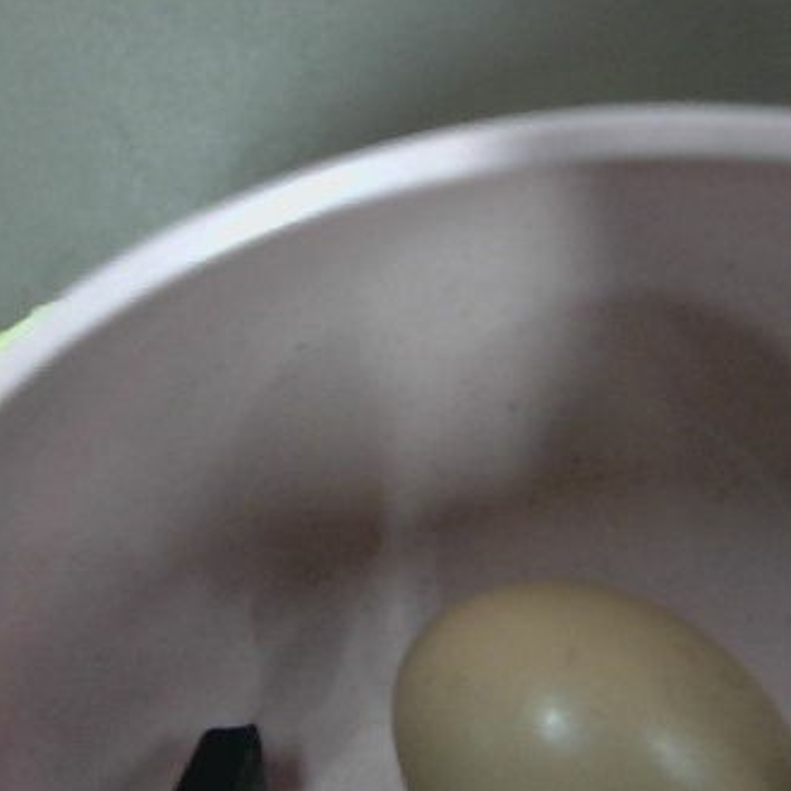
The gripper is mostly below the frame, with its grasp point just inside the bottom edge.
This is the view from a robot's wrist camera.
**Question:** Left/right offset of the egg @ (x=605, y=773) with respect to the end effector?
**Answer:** 0.002 m to the right.

